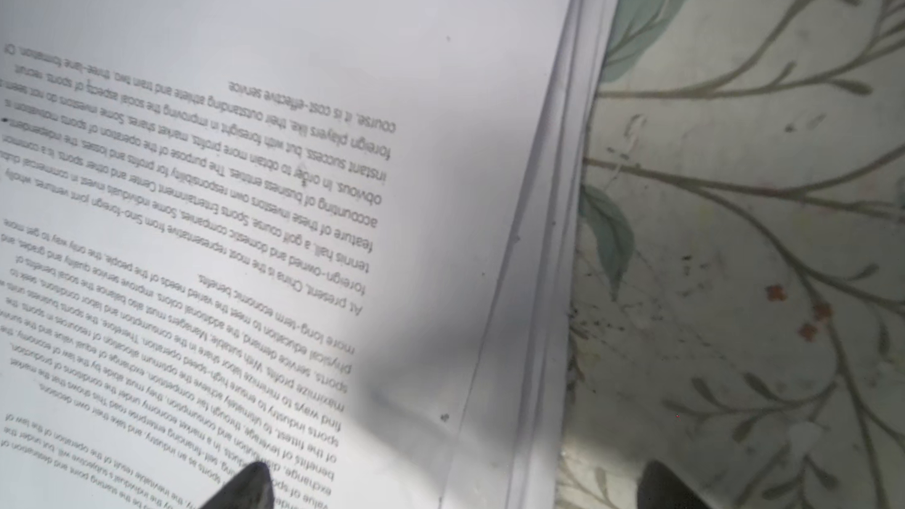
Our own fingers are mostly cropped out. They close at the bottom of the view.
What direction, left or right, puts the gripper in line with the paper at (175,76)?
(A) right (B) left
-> (B) left
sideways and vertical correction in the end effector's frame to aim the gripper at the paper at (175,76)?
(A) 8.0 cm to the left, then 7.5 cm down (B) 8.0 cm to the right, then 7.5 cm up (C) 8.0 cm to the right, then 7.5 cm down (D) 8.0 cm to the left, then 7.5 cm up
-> (D) 8.0 cm to the left, then 7.5 cm up
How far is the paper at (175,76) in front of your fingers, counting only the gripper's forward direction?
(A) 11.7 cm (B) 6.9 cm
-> (B) 6.9 cm
